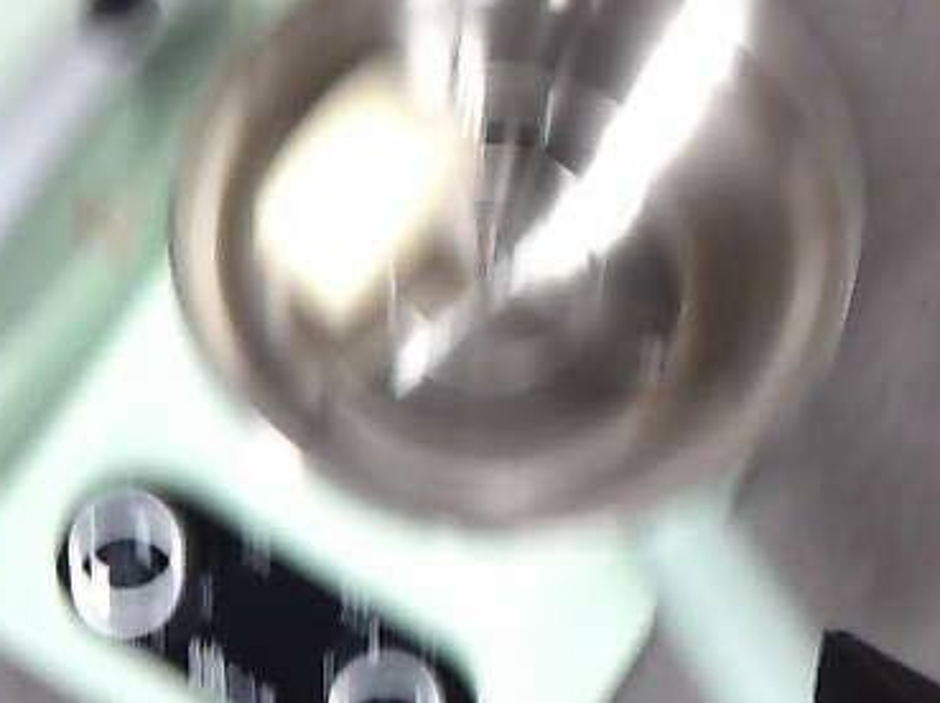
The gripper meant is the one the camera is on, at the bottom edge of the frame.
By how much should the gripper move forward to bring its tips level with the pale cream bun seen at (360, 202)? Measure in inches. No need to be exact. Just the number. 7
